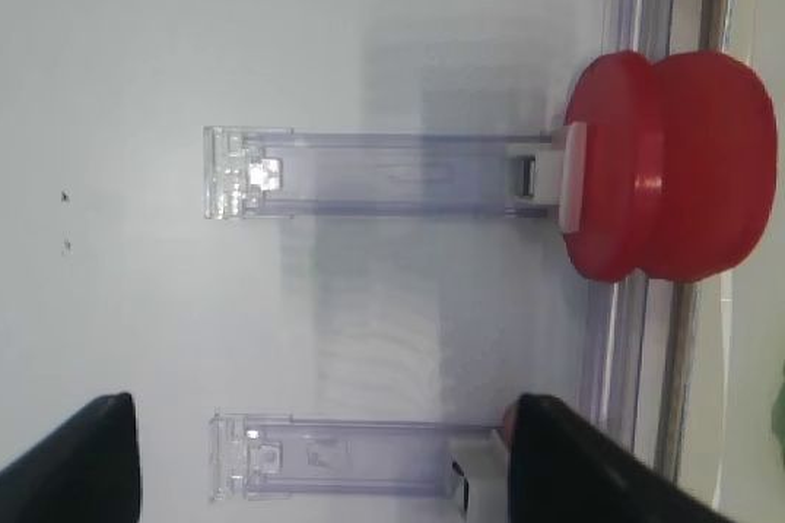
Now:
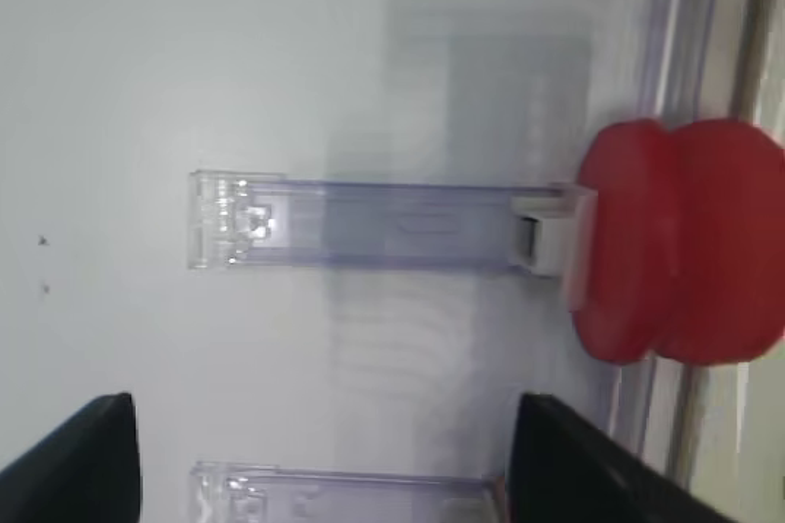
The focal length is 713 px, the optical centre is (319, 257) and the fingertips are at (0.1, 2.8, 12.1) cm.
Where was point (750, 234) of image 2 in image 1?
[730, 147]
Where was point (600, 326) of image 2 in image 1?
[593, 248]
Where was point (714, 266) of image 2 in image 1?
[697, 180]
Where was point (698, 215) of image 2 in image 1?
[681, 134]
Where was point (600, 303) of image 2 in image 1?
[592, 226]
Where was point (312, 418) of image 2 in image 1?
[324, 366]
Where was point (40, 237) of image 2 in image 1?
[61, 192]
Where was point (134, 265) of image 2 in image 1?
[153, 218]
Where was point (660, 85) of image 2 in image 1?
[635, 35]
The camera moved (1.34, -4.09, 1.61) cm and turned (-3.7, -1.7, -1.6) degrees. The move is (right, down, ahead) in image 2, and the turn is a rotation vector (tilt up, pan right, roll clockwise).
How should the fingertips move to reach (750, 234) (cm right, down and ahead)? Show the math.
Match in image 1: (730, 147)
Lens distortion: small
Without the rotation = (730, 147) rotated by (3.7, 1.7, 1.6) degrees = (767, 109)
Parallax in y = 109 - 234 = -125 px
Pixels from centre = 109 - 257 = -148 px
Depth = (focal length · move down - pixels from centre · move ahead) / parallax = (713 · (-4.09) - (-148) · 1.61) / (-125) = (-2916.17 - (-238.28)) / (-125) = -2677.89 / (-125) = 21.4 cm
Right of the camera = (x - centre x) · depth / focal length = (750 - 319) · 21.4 / 713 = 12.9 cm
Down from the camera = (y - centre y) · depth / focal length = (234 - 257) · 21.4 / 713 = -0.7 cm
Offset = (right, down, depth) - fingertips = (12.9, -0.7, 21.4) - (0.1, 2.8, 12.1) = (12.8, -3.5, 9.3) cm
Is that point where the fingertips would close? no
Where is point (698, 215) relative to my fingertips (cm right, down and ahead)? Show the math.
Match in image 1: (681, 134)
Lens distortion: small
Without the rotation = (681, 134) rotated by (3.7, 1.7, 1.6) degrees = (717, 94)
Parallax in y = 94 - 215 = -121 px
Pixels from centre = 94 - 257 = -163 px
Depth = (focal length · move down - pixels from centre · move ahead) / parallax = (713 · (-4.09) - (-163) · 1.61) / (-121) = (-2916.17 - (-262.43)) / (-121) = -2653.74 / (-121) = 21.9 cm
Right of the camera ≈ 11.4 cm
Down from the camera ≈ -1.3 cm
Offset = (right, down, depth) - fingertips = (11.4, -1.3, 21.9) - (0.1, 2.8, 12.1) = (11.3, -4.1, 9.8) cm
Is that point where the fingertips would close? no
